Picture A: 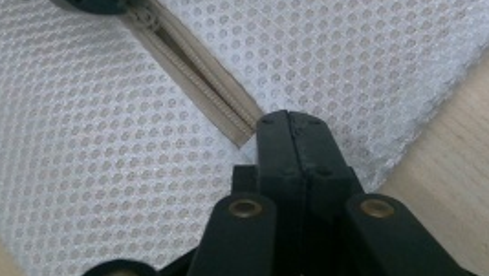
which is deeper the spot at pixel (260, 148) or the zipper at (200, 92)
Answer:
The zipper at (200, 92).
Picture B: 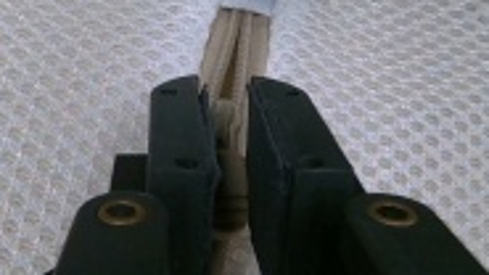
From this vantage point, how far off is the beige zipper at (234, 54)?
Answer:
5.0 in.
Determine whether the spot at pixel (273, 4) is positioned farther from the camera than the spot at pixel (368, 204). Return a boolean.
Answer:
True
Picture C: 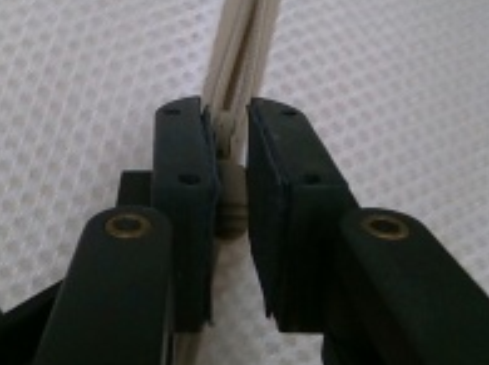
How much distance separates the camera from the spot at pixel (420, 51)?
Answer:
5.9 in.
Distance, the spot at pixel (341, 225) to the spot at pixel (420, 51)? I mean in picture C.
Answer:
3.7 in.
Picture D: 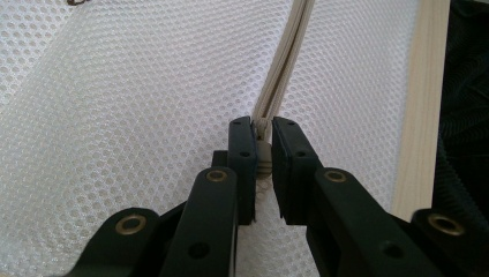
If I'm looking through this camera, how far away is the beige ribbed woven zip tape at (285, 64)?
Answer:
5.8 in.
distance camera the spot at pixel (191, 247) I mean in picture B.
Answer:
2.8 in.
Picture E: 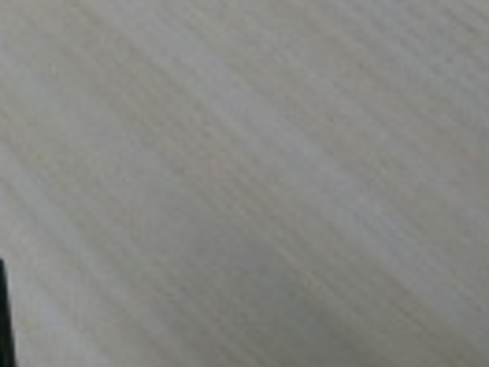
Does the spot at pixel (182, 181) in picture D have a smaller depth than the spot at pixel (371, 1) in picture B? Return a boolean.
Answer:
True
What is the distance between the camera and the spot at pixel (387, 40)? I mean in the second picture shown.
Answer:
5.5 in.
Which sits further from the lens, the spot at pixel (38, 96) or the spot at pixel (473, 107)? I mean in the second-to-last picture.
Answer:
The spot at pixel (473, 107).
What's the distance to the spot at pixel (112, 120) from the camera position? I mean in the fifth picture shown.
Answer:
5.8 in.
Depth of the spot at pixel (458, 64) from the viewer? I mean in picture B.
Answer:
5.5 in.
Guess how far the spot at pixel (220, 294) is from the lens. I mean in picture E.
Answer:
5.5 in.
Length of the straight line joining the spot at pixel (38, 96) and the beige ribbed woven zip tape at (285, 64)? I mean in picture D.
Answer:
5.0 in.
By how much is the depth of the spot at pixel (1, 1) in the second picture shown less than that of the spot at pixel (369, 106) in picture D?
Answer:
1.3 in.
